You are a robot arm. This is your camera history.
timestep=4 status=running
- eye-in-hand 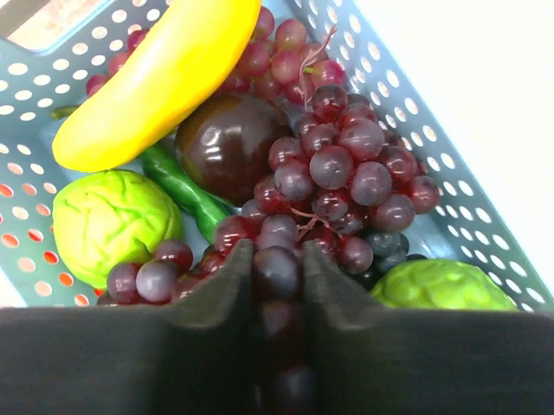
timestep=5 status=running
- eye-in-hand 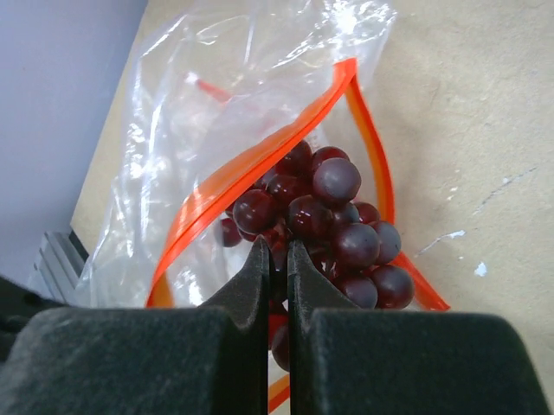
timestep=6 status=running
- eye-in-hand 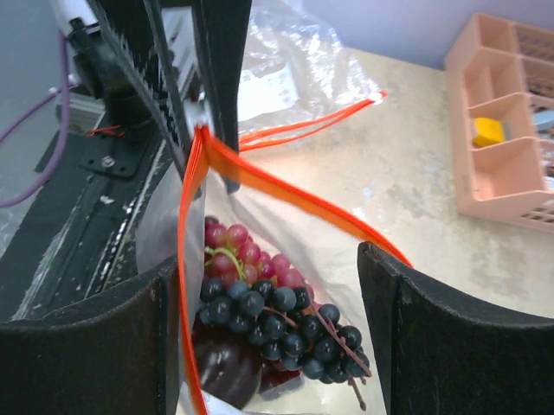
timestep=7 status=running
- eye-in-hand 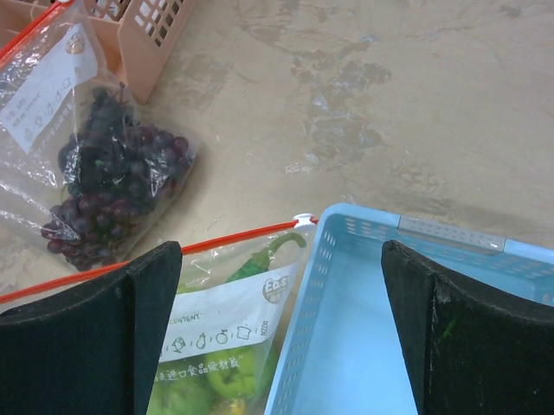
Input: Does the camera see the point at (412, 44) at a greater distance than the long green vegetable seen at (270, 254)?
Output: Yep
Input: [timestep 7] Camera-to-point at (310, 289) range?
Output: The camera is 0.301m from the point at (310, 289).
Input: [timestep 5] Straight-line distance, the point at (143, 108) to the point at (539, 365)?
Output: About 0.435m, straight-line.
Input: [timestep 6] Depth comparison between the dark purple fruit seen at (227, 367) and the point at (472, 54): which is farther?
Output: The point at (472, 54) is further away.
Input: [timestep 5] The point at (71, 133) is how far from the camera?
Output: Roughly 0.484m from the viewpoint.
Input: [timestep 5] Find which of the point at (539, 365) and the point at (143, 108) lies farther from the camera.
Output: My answer is the point at (143, 108).
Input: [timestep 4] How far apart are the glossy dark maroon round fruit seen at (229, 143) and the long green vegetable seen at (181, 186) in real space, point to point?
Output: About 0.061m apart.
